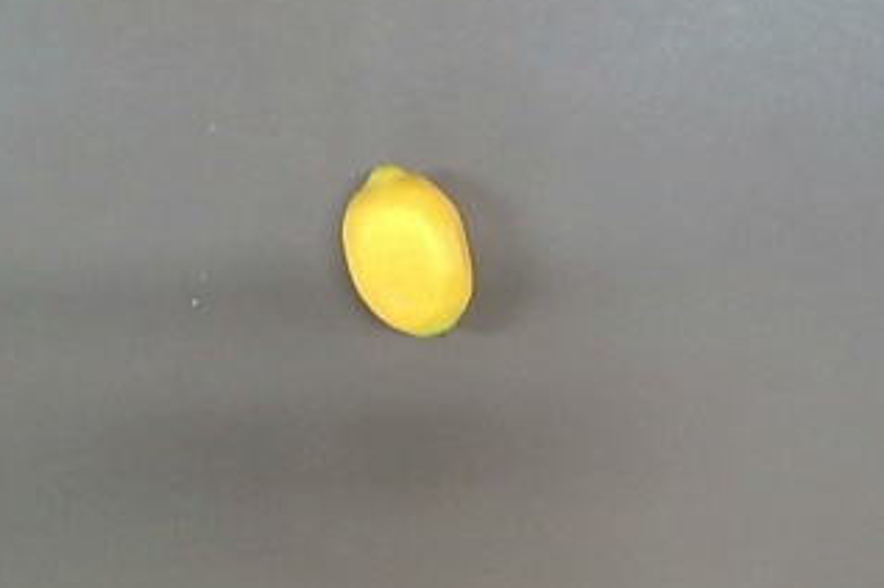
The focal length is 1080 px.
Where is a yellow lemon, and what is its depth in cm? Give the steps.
Position in the image: (411, 263)
Opposite edges: (387, 164), (425, 336)
Apparent span = √((425 − 387)² + (336 − 164)²) = 176 px
Real span ≈ 9.0 cm
Depth = focal length × real span / apparent span = 1080 × 9.0 / 176 = 55.2 cm
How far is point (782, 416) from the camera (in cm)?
59.6
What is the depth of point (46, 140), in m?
0.592
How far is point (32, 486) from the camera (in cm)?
62.0
